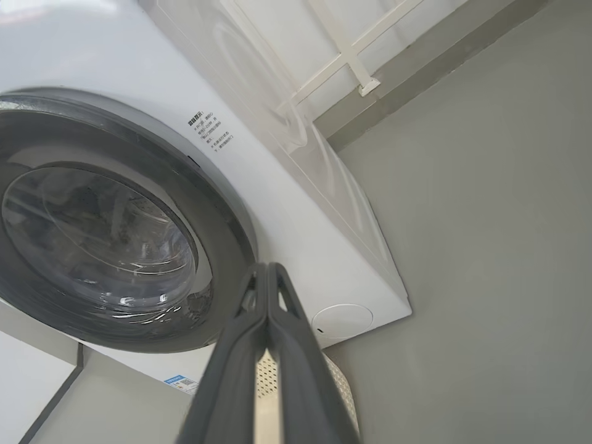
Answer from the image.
the point at (346,236) range from camera: 43.0 cm
range to the point at (185,122): 31.6 cm
viewer distance to the point at (228,208): 33.5 cm
the point at (567,349) depth: 40.0 cm
distance from camera to the point at (97,376): 124.0 cm
the point at (351,314) z-depth: 52.6 cm
the point at (536,321) distance from viewpoint: 44.1 cm
